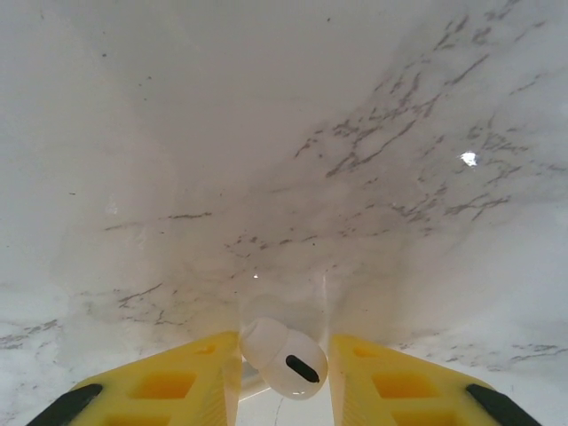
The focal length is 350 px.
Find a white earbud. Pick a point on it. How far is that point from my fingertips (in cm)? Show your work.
Where the fingertips would meet: pixel (285, 348), depth ≈ 9.3 cm
White earbud: pixel (286, 359), depth ≈ 8.8 cm
Ahead = object depth - fingertip depth = 8.8 - 9.3 = -0.5 cm
Right of the fingertips ≈ 0.0 cm
Down from the fingertips ≈ 0.1 cm
Total distance = √(ahead² + right² + down²) = √((-0.5)² + 0.0² + 0.1²) = 0.5 cm
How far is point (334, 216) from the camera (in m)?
0.08
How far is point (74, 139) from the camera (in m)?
0.07
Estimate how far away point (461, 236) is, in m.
0.08
